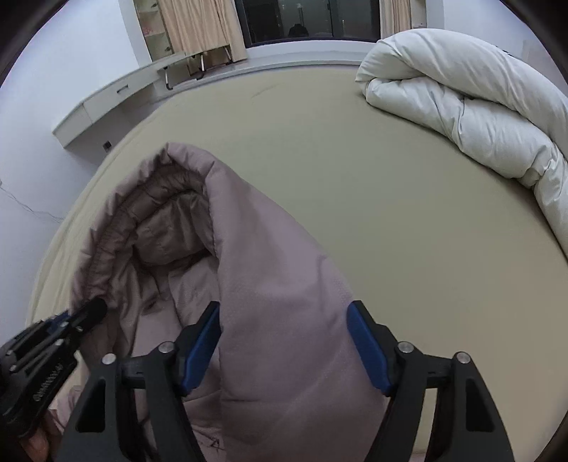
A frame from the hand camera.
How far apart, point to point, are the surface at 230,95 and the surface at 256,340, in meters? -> 0.785
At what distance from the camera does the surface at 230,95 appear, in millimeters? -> 609
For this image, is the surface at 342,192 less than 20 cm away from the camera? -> No
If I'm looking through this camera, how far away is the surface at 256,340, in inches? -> 3.7
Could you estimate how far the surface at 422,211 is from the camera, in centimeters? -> 23.5
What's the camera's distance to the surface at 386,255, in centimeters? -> 20.8
